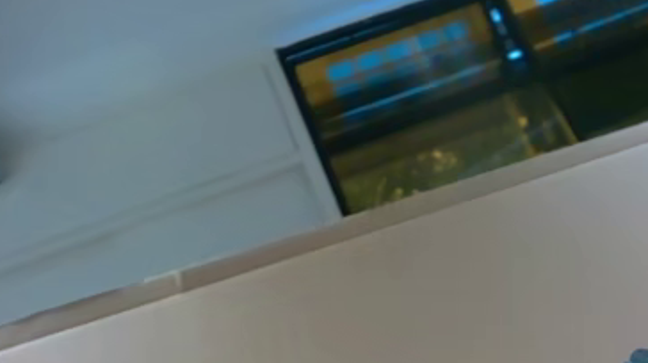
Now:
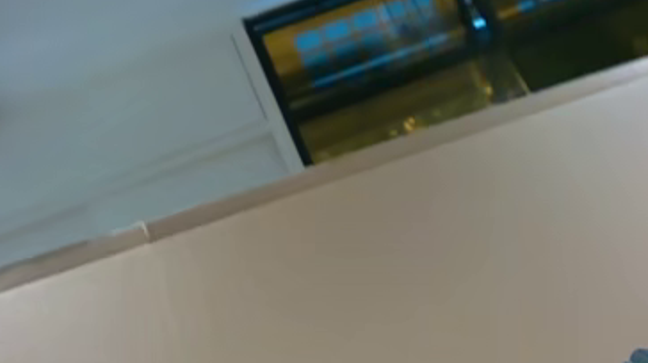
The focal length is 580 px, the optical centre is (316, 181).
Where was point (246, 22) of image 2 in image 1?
[279, 52]
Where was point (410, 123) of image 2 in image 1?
[440, 151]
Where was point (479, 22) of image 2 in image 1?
[515, 53]
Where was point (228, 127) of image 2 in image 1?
[259, 157]
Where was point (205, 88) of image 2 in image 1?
[237, 117]
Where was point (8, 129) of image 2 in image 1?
[41, 155]
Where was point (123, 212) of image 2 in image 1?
[152, 241]
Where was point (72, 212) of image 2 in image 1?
[101, 240]
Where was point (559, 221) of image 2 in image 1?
[616, 278]
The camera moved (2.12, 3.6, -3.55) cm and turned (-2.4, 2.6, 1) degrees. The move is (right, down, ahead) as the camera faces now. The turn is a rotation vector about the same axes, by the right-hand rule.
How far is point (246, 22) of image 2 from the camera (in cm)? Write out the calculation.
Match in image 1: (279, 52)
Lens distortion: small
Without the rotation = (279, 52) rotated by (2.4, -2.6, -1) degrees = (249, 27)
Disparity in y = 27 - 22 = 5 px, too small to triangulate
Depth: about 276.2 cm
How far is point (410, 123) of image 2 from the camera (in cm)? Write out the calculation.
Match in image 1: (440, 151)
Lens distortion: small
Without the rotation = (440, 151) rotated by (2.4, -2.6, -1) degrees = (412, 125)
Disparity in x = 412 - 410 = 2 px, too small to triangulate
Depth: about 260.6 cm
